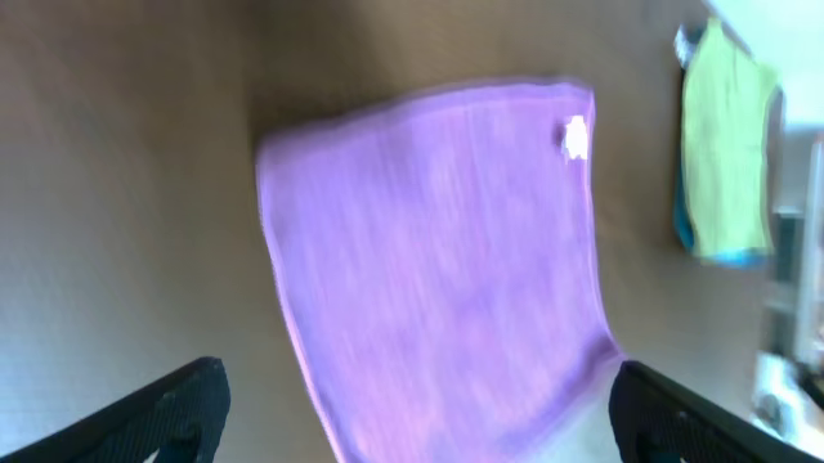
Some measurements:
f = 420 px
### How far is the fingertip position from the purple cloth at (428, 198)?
Roughly 20.3 centimetres.

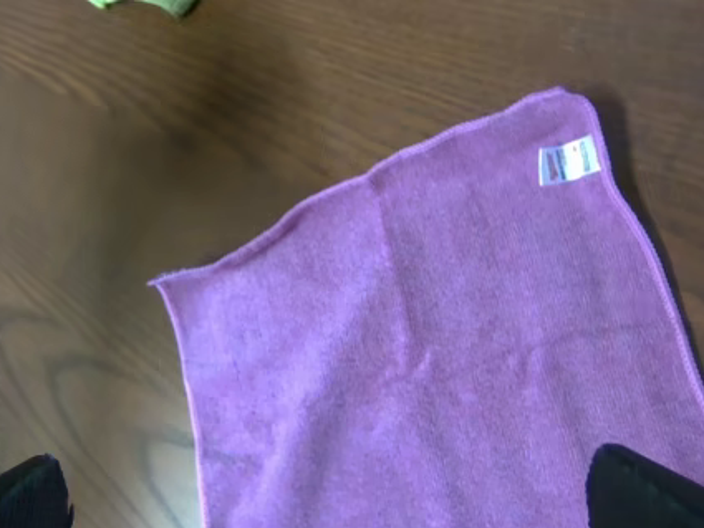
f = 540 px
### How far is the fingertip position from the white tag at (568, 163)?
Roughly 28.9 centimetres.

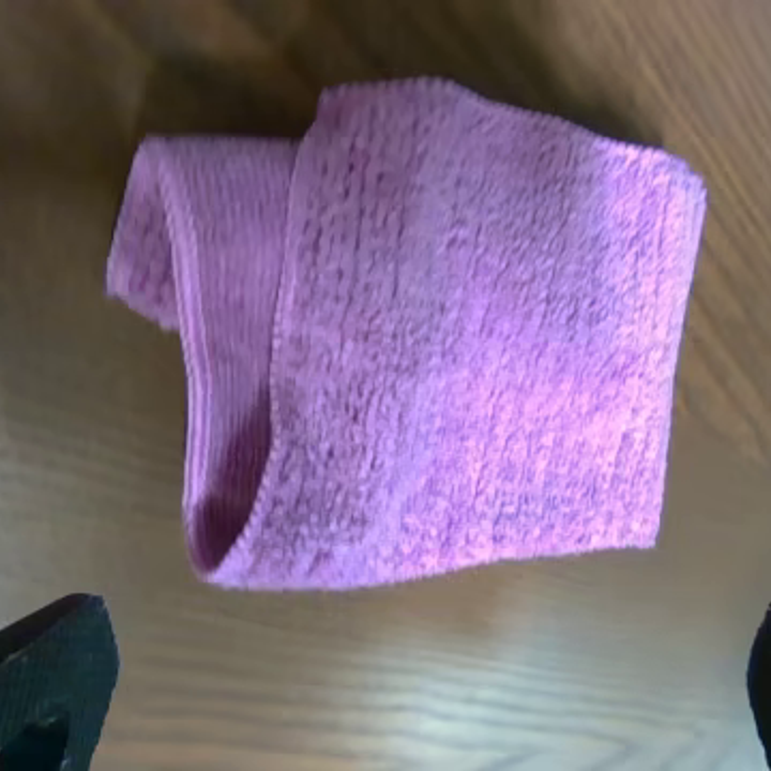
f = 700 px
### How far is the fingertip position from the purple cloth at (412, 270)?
Roughly 8.0 centimetres.

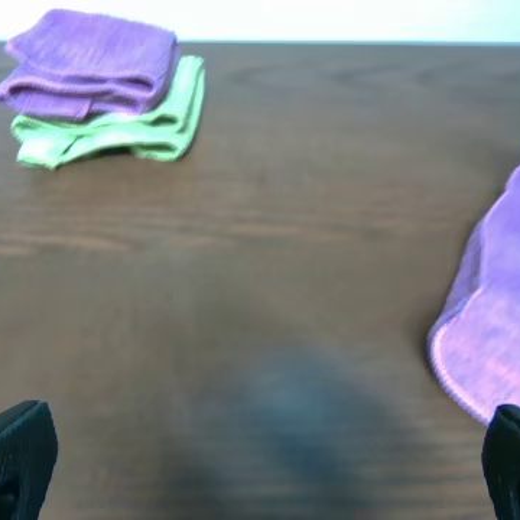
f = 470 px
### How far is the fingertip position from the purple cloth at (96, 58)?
Roughly 36.5 centimetres.

